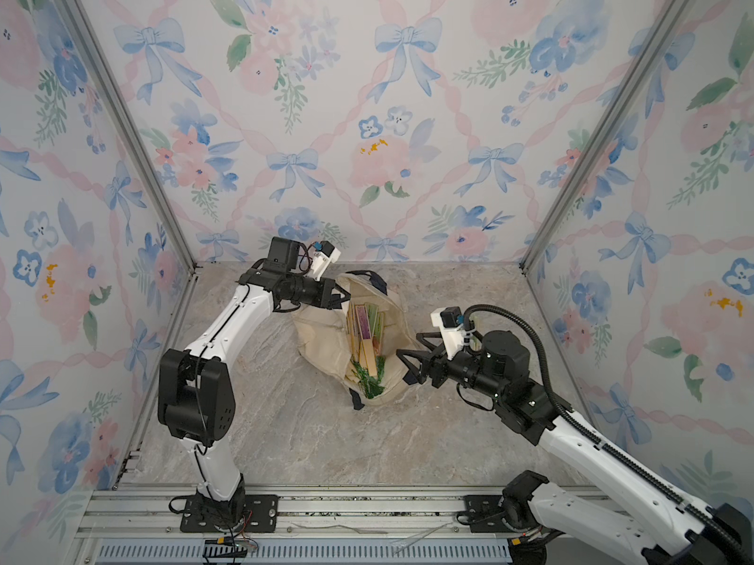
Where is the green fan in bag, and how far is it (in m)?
(372, 385), 0.922 m
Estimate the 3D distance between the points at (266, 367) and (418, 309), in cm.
50.4
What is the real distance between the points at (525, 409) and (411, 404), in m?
0.404
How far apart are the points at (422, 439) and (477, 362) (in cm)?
32.1
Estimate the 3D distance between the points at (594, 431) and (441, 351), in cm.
25.0
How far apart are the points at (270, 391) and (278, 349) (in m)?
0.133
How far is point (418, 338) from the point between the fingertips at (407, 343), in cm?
3.8
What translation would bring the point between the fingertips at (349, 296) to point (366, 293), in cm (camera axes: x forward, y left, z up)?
-0.3, -4.0, 0.8
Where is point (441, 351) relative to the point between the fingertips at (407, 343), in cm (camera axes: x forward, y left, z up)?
-7.9, -4.9, -0.5
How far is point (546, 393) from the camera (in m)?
0.518
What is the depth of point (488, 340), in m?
0.575
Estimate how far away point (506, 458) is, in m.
0.836
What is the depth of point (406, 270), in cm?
122.8
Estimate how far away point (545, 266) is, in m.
1.187
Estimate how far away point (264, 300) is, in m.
0.611
